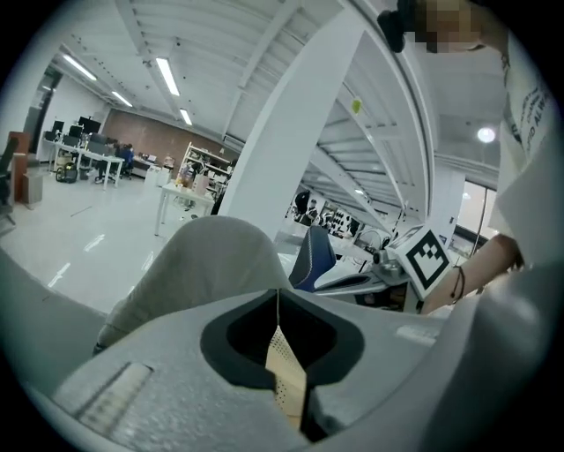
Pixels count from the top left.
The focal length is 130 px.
### Which sits closer to the camera, the surface at <371, 173> or the surface at <364, 299>, in this frame?
1. the surface at <371, 173>
2. the surface at <364, 299>
2. the surface at <364, 299>

### How far does the surface at <162, 196> lie from the point of view of this shot?
1. 35 in
2. 61 in
2. 61 in

### Determine whether the surface at <388, 256> is positioned at a distance of less than 10 in from the camera.
1. Yes
2. No
1. Yes

### i need the depth for the surface at <244, 270>
1. 14 in
2. 4 in
3. 7 in
1. 14 in

### Tell me the distance between the surface at <364, 299> and the surface at <371, 173>.
1. 61 in
2. 25 in
3. 39 in
1. 61 in

